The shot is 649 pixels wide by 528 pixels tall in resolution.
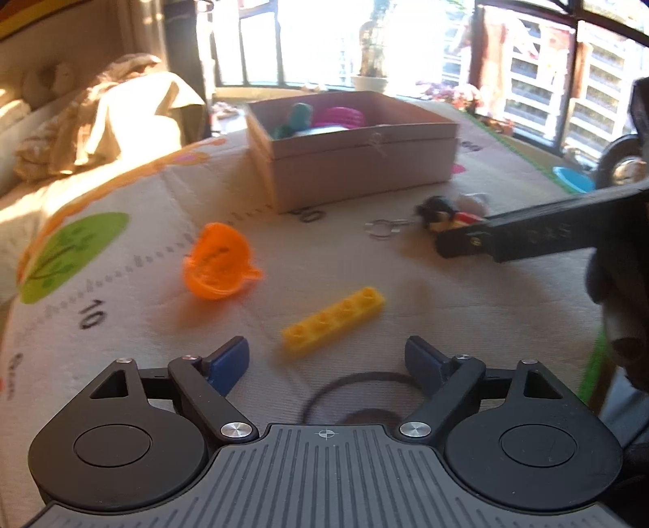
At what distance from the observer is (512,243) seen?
119mm

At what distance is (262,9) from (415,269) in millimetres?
3538

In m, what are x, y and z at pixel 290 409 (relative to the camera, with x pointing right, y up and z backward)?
(-0.017, -0.070, -0.138)

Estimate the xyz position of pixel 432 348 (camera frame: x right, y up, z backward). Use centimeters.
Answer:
(4.6, -3.4, -12.0)

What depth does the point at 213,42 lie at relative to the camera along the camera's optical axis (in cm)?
301.5

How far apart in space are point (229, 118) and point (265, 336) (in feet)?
10.077

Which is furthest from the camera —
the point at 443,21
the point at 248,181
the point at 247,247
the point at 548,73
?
the point at 443,21

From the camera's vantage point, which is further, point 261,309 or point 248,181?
point 248,181

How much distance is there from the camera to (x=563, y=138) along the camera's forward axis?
4.592 ft

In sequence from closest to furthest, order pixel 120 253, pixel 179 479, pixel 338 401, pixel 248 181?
1. pixel 179 479
2. pixel 338 401
3. pixel 120 253
4. pixel 248 181

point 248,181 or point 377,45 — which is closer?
point 248,181

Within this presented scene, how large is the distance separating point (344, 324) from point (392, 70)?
221.5cm

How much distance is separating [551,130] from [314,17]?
7.626ft

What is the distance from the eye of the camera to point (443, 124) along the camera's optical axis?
0.263m

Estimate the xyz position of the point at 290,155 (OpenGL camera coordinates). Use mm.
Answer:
(-28, 92, -237)

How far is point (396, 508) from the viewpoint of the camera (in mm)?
38

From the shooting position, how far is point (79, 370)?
0.474ft

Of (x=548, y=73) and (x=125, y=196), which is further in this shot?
(x=548, y=73)

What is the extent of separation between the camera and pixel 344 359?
0.159 metres

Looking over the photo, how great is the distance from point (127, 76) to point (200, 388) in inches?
47.45

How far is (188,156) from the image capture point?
15.55 inches

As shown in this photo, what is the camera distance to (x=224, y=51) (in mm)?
3031

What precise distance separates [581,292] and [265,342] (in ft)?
0.794
